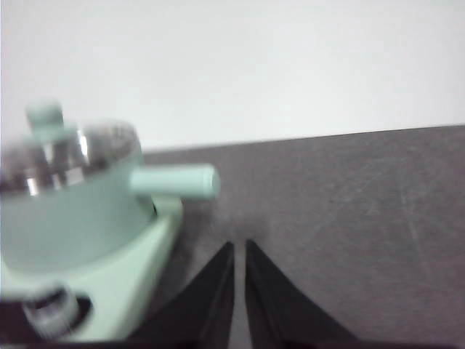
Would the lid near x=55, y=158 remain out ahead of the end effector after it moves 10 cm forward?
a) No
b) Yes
b
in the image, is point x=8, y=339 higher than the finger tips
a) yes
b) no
b
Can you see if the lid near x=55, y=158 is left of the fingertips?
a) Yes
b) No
a
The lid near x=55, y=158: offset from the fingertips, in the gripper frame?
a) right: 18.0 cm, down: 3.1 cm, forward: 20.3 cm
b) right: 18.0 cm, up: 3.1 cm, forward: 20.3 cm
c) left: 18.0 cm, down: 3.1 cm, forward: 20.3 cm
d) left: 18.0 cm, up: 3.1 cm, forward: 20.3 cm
c
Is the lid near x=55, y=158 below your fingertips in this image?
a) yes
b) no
b
